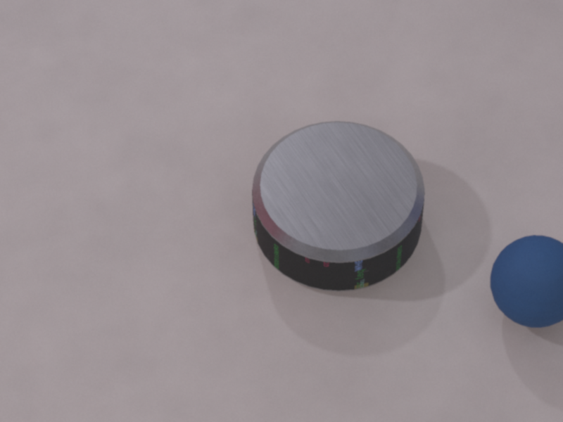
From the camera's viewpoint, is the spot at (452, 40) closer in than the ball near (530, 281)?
nope
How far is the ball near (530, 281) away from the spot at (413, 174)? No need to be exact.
That's roughly 85 mm.
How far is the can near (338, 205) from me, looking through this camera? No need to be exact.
The depth is 903 mm.
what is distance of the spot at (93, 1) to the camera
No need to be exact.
1025 mm or so.
